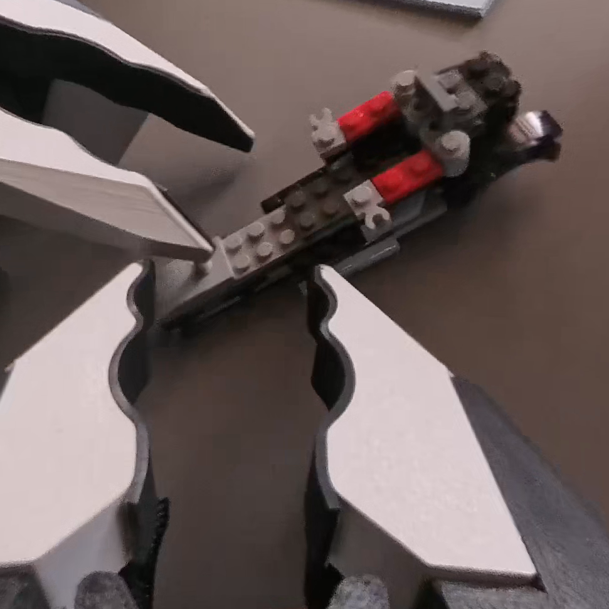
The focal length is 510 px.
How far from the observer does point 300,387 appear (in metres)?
0.16

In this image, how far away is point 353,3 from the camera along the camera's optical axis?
202 mm

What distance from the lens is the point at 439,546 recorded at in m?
0.07

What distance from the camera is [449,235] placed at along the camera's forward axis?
16.2 cm

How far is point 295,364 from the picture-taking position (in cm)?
16.2

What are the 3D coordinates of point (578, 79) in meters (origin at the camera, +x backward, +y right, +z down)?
(-0.167, 0.080, -0.067)

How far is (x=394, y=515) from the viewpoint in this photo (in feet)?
0.23

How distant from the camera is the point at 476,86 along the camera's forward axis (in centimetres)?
13.9

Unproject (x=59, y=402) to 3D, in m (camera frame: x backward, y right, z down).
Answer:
(-0.080, -0.042, 0.017)

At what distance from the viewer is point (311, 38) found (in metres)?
0.20

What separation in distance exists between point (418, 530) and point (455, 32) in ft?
0.56

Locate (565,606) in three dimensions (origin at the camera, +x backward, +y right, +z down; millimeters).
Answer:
(-64, 30, 36)

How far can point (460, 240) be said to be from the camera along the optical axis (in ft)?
0.53
